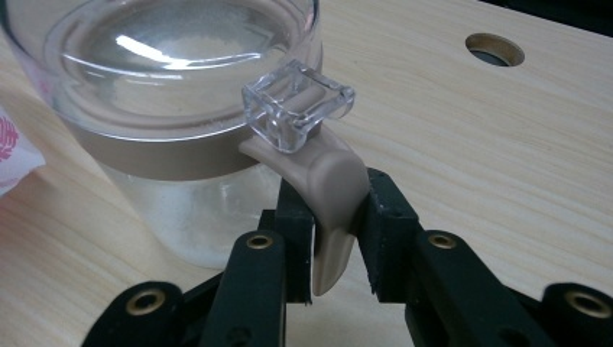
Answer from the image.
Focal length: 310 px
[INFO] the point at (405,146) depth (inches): 8
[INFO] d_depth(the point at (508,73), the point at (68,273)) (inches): 4
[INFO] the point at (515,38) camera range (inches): 11
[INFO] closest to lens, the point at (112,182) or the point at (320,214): point at (320,214)
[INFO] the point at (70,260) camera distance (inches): 6
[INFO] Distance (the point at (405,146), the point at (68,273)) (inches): 7
